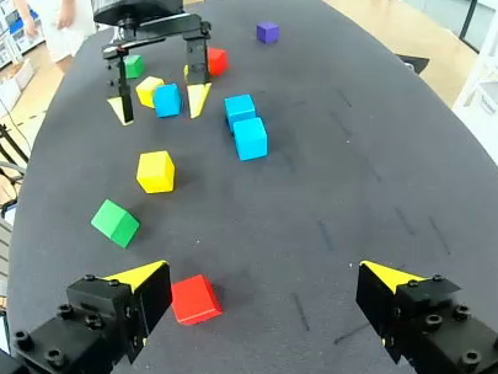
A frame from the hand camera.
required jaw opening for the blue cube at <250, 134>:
0.03 meters.
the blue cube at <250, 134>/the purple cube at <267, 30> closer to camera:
The blue cube.
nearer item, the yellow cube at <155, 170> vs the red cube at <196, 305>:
The red cube.
